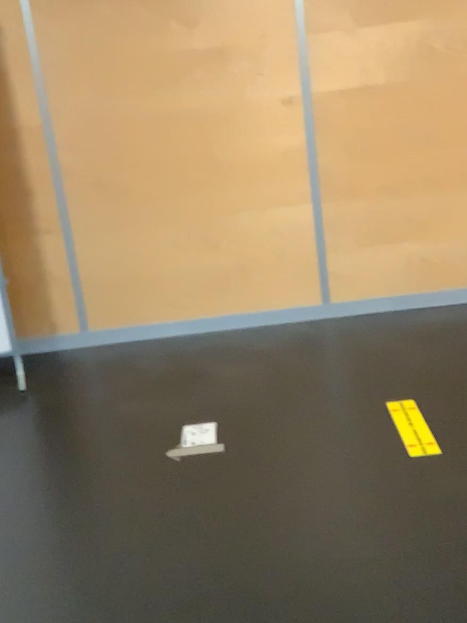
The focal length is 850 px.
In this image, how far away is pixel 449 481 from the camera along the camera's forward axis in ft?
8.61

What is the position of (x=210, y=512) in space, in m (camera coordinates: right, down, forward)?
(-0.07, 0.61, 2.61)

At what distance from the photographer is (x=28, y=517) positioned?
2712 millimetres

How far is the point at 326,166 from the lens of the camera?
3.85 metres

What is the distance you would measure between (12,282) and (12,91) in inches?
34.9

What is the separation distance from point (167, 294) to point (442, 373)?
4.50 feet

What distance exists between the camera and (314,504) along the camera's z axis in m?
2.59

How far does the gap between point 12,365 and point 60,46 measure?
143 centimetres

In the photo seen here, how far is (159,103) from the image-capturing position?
3.75 metres

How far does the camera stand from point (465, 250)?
3.99 metres

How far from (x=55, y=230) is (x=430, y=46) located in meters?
1.88

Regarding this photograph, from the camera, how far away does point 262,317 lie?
4069 mm

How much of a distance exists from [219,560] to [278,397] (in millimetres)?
1042

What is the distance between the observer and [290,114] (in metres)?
3.77

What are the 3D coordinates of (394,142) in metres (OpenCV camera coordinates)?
(0.73, -0.76, 3.82)

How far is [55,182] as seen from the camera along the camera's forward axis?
12.7 feet

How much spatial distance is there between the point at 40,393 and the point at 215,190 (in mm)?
1185

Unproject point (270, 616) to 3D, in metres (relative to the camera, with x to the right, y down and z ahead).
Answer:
(0.09, 0.75, 2.14)
